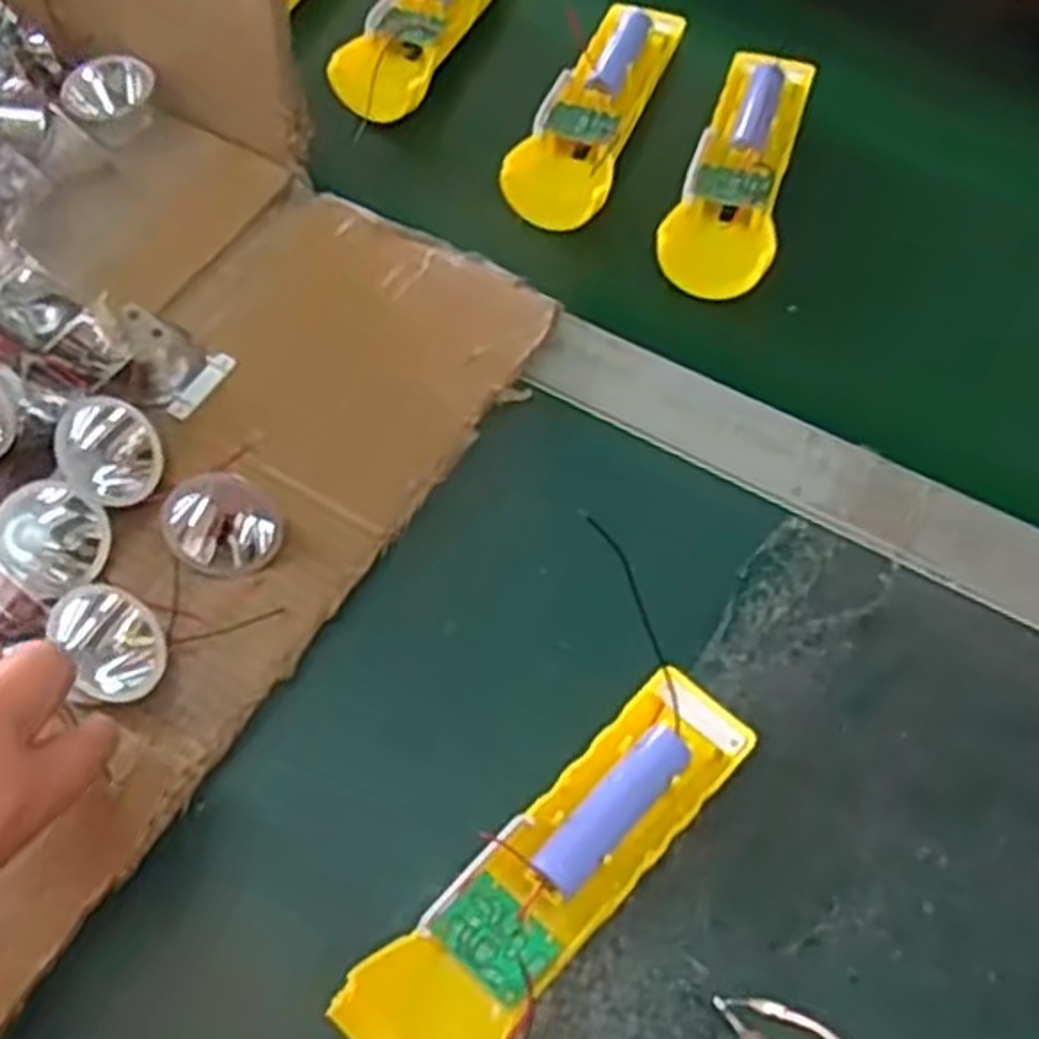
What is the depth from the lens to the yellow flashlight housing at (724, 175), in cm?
52.4
